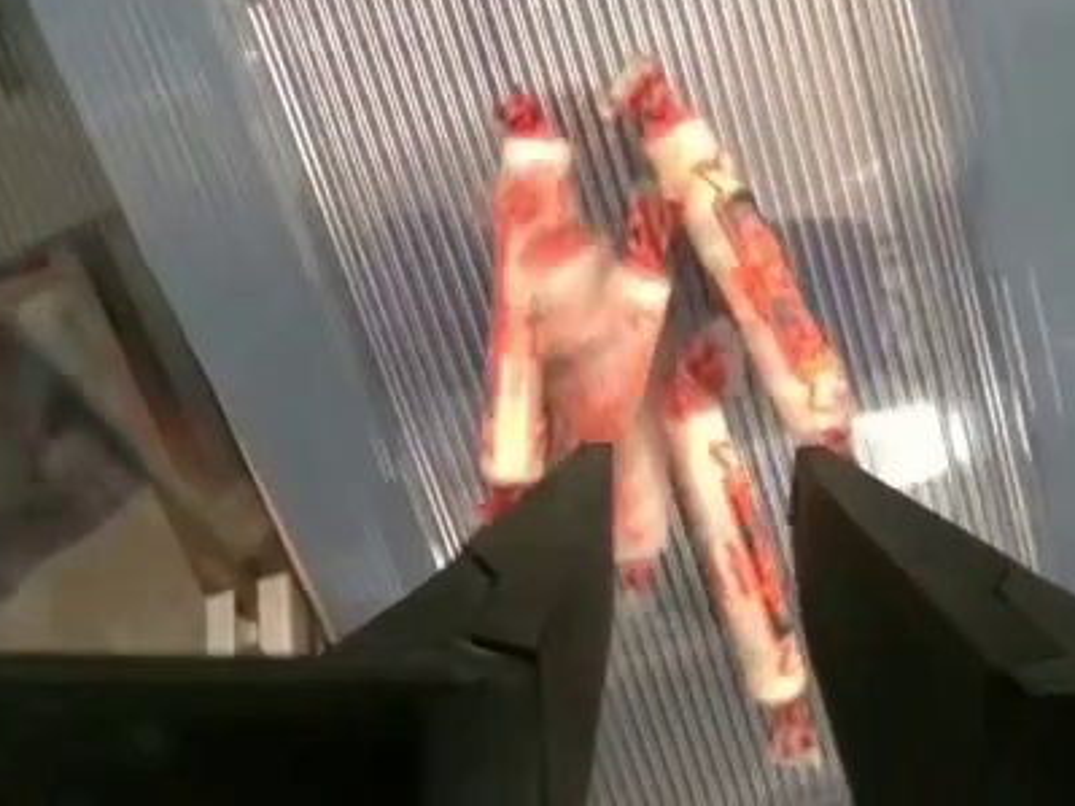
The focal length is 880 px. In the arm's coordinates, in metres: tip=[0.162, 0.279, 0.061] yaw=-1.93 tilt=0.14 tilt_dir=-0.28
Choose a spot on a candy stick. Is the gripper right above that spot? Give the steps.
Candy stick: pixel (739, 252)
Going straight down, the gripper lands at: (688, 354)
Offset right in the picture: about 0.008 m
Offset up in the picture: about 0.020 m
Picture right, in the arm's axes = (cos(yaw), sin(yaw)) = (cos(-1.93), sin(-1.93)) = (-0.352, -0.936)
Picture up, in the arm's axes = (-sin(yaw), cos(yaw)) = (0.936, -0.352)
Move = offset right * picture right + offset up * picture up = 0.008 * (-0.352, -0.936) + 0.020 * (0.936, -0.352) = (0.016, -0.015) m
Goal = tip + move = (0.162, 0.279) + (0.016, -0.015) = (0.178, 0.264) m
Distance to move = sqrt(0.016^2 + (-0.015)^2) = 0.022 m
Lined up (within 0.02 m)? 0.022 >= 0.02, so no
